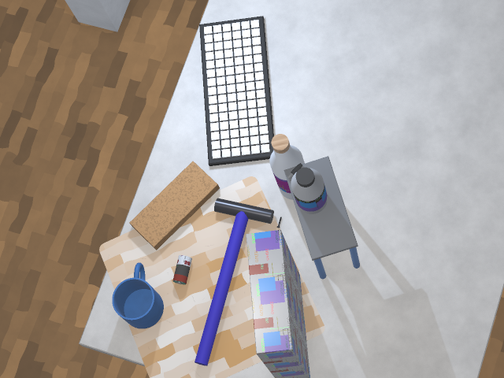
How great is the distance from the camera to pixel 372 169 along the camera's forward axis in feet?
7.183

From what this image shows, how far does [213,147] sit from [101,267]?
39.06 inches

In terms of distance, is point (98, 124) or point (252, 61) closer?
point (252, 61)

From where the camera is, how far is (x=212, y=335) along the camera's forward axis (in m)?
2.109

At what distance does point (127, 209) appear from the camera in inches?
124.51

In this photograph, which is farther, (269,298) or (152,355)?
(152,355)

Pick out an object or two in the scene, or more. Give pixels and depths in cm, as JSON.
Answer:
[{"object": "box", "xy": [277, 305], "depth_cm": 182.7}, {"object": "bottle", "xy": [309, 190], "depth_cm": 189.4}]

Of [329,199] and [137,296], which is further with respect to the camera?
[137,296]

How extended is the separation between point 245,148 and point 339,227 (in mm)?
331

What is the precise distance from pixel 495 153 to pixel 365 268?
327 millimetres

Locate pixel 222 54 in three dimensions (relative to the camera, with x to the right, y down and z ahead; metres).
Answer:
(-0.058, -0.266, 2.292)

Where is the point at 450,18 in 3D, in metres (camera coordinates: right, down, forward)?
(0.387, -0.333, 2.265)

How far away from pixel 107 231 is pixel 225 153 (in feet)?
3.295

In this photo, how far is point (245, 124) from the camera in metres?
2.238

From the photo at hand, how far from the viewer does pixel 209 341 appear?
6.906 ft

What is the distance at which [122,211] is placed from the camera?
124.50 inches

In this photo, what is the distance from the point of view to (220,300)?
2126 millimetres

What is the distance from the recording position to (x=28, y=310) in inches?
122.46
